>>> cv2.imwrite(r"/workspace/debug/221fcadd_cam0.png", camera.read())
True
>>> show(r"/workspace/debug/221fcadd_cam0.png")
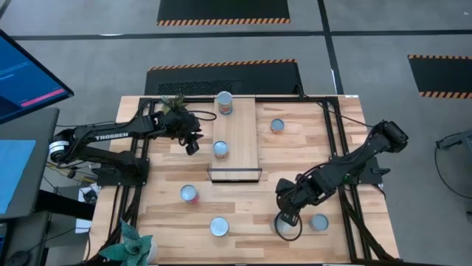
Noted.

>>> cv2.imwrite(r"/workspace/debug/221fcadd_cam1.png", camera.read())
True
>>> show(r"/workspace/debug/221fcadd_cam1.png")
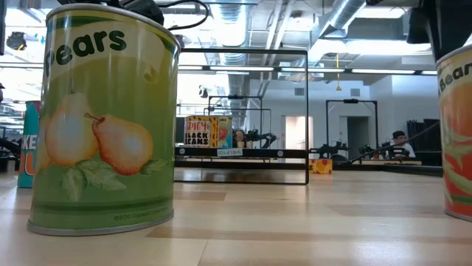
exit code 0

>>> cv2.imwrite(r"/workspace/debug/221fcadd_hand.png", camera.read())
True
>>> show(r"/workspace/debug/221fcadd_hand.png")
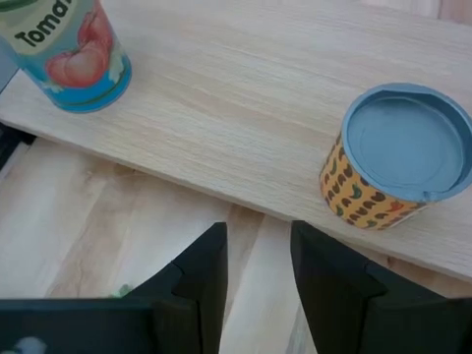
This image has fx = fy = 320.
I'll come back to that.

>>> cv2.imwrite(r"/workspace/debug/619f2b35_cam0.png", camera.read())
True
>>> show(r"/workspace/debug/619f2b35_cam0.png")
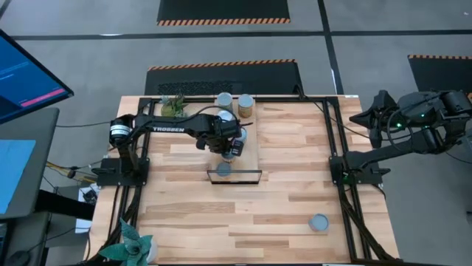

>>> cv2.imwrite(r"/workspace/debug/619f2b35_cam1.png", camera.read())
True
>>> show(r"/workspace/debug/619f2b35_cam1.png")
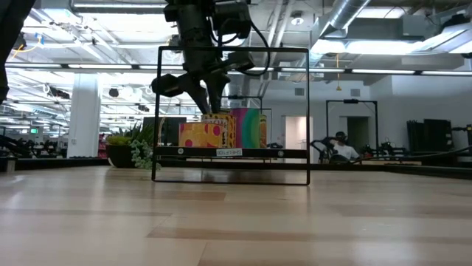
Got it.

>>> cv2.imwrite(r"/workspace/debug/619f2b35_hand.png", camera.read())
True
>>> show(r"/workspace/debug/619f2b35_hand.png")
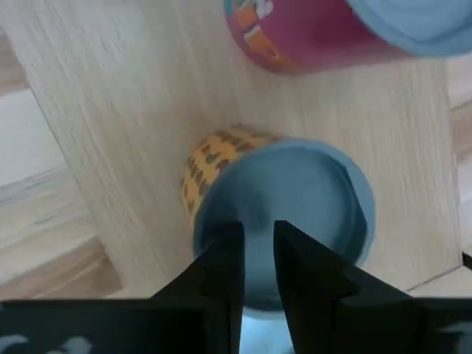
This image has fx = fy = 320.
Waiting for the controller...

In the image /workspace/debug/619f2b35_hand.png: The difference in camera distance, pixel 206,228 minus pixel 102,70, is -0.022 m.
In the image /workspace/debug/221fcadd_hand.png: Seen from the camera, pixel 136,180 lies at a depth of 0.262 m.
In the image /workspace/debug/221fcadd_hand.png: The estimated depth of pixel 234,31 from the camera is 0.261 m.
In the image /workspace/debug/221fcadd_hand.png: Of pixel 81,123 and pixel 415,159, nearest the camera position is pixel 415,159.
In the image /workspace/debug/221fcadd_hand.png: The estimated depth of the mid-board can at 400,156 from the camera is 0.159 m.
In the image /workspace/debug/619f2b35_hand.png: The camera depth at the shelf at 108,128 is 0.137 m.
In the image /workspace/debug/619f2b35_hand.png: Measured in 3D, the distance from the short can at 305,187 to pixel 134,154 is 0.077 m.
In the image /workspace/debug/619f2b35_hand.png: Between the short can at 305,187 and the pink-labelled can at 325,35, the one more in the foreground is the pink-labelled can.
